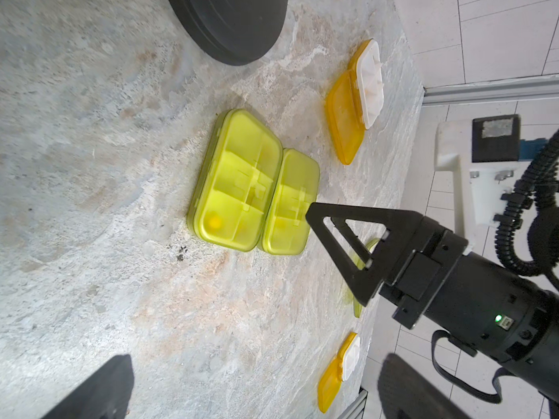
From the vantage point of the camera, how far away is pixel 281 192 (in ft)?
0.77

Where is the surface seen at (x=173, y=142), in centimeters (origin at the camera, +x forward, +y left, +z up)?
(16.9, 7.0, 4.1)

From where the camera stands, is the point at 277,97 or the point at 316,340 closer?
the point at 277,97

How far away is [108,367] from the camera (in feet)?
0.25

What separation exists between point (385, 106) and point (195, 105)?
0.38 m

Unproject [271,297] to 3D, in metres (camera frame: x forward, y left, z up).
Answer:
(0.289, 0.011, -0.090)

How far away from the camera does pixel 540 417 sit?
1.714 ft

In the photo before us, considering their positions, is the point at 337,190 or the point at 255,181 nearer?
the point at 255,181

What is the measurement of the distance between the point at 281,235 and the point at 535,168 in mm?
190

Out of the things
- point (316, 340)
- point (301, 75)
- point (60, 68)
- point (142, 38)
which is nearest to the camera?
point (60, 68)

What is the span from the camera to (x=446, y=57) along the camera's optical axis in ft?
1.79

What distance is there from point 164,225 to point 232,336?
0.13 meters

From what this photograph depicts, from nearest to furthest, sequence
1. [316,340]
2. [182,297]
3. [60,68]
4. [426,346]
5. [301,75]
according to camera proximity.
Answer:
1. [60,68]
2. [182,297]
3. [301,75]
4. [316,340]
5. [426,346]

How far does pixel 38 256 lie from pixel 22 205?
25 mm

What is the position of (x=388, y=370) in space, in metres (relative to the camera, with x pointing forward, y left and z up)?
(0.092, -0.036, -0.050)

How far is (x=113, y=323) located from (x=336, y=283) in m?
0.33

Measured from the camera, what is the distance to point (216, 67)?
0.613ft

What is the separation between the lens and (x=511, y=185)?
227 millimetres

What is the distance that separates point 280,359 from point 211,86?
29.4cm

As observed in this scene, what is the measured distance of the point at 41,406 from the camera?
0.13m

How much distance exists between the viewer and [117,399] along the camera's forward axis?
75 millimetres

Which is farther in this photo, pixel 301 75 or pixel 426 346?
pixel 426 346

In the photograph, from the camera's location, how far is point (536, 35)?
0.47 meters
